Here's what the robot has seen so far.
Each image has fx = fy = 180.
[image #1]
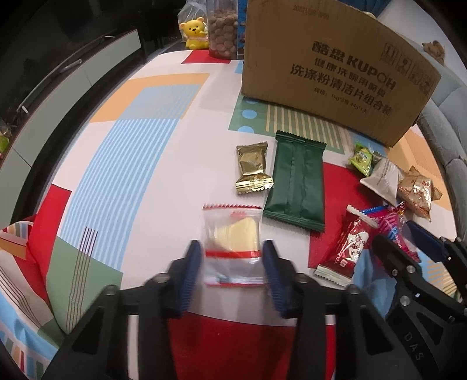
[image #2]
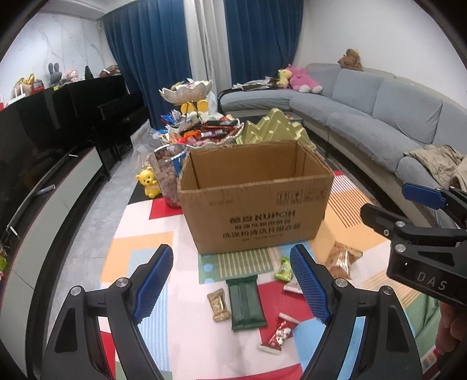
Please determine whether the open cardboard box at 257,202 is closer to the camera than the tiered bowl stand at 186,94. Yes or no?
Yes

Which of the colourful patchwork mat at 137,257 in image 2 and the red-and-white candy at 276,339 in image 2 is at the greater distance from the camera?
The colourful patchwork mat

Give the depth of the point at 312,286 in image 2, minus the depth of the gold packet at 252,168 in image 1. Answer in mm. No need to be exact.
-64 mm

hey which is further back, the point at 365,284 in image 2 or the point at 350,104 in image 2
The point at 350,104 in image 2

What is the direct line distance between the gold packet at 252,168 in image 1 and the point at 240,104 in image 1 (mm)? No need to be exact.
About 104 mm

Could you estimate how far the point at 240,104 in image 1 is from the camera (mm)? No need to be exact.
About 196 mm

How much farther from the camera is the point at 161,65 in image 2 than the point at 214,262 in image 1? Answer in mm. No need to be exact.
1692 mm

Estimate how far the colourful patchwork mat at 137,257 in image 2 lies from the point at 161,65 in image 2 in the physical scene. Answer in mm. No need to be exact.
About 2546 mm

